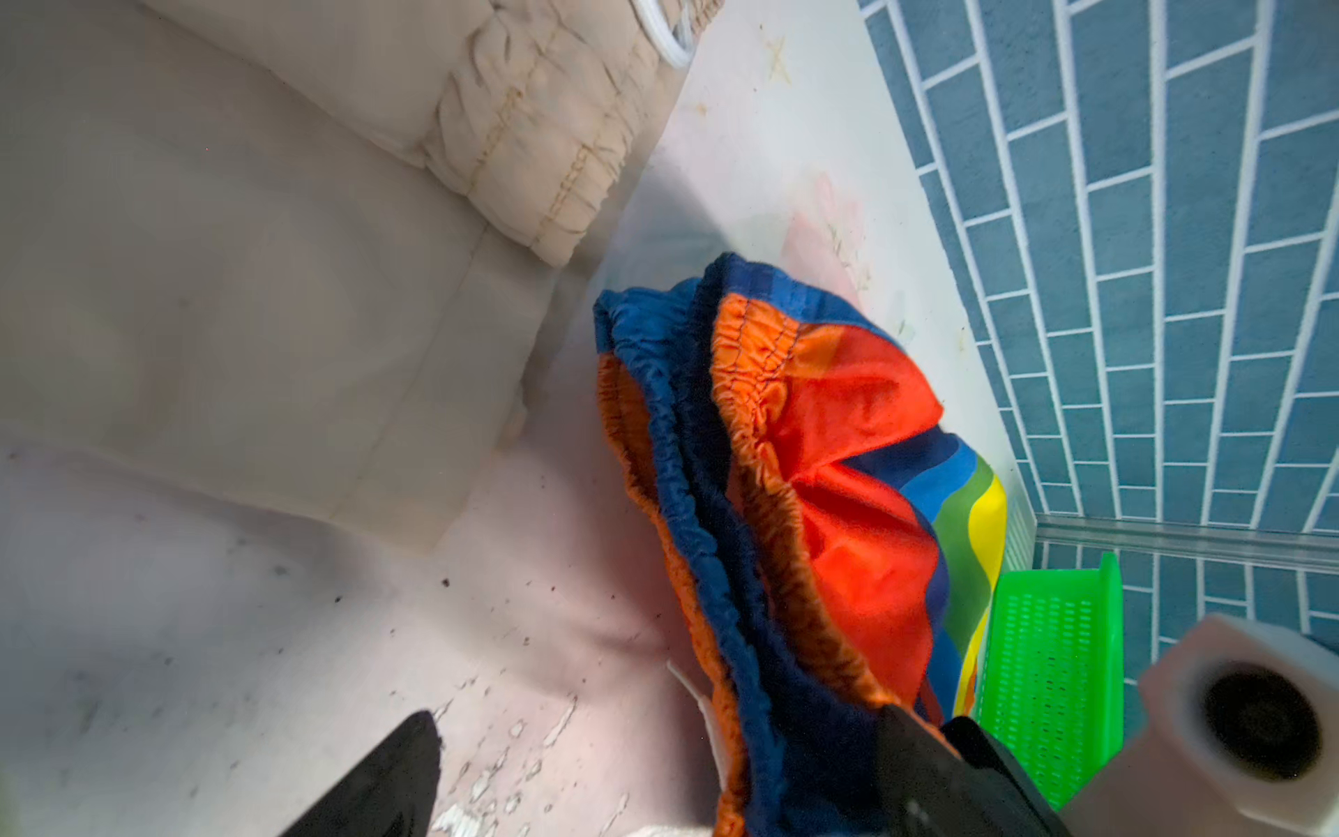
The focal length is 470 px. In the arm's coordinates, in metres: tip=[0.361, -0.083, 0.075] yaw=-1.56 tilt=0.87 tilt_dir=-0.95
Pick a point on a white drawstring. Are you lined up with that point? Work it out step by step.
White drawstring: pixel (676, 47)
Going straight down, the gripper lands at: (495, 635)
Error right in the picture ≈ 0.034 m
Error up in the picture ≈ 0.157 m
Picture right, in the arm's axes = (cos(yaw), sin(yaw)) = (cos(-1.56), sin(-1.56)) = (0.011, -1.000)
Picture up, in the arm's axes = (-sin(yaw), cos(yaw)) = (1.000, 0.011)
Move = error right * picture right + error up * picture up = 0.034 * (0.011, -1.000) + 0.157 * (1.000, 0.011) = (0.157, -0.032) m
Goal = tip + move = (0.361, -0.083) + (0.157, -0.032) = (0.518, -0.115) m
Distance to move = sqrt(0.157^2 + (-0.032)^2) = 0.160 m
Lined up (within 0.02 m)? 0.160 >= 0.02, so no
